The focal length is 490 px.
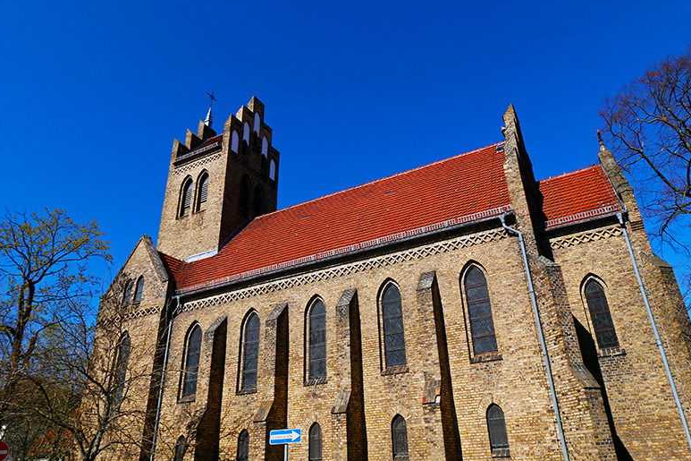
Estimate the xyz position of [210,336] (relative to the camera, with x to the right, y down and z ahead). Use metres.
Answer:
(-5.61, 4.45, 21.04)

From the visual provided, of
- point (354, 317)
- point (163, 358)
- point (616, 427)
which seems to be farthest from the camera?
point (163, 358)

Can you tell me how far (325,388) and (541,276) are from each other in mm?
8447

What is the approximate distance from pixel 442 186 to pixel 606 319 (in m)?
8.39

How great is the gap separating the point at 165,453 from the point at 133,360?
4807 millimetres

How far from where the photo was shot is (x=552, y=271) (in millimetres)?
14421

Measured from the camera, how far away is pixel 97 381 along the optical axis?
62.3 ft

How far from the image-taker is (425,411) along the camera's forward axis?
14.7 meters

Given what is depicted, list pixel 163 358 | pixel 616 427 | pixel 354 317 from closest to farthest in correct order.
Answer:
pixel 616 427 → pixel 354 317 → pixel 163 358

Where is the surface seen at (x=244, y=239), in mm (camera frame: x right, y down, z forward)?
(-5226, 502, 26169)

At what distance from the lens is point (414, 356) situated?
53.6 feet

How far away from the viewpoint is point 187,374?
2151 centimetres

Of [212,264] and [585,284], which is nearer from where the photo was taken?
[585,284]

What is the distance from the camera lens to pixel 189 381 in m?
21.3

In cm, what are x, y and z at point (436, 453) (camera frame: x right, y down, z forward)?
(264, 642, 1401)

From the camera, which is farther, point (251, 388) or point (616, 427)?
point (251, 388)

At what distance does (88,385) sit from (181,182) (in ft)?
45.6

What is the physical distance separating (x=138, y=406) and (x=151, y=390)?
80 cm

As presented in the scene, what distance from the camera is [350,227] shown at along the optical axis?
21.2 metres

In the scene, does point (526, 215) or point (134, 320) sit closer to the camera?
point (526, 215)

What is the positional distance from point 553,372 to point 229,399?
12484 mm

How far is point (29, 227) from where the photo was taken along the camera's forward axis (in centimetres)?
2086

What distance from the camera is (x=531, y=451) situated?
534 inches
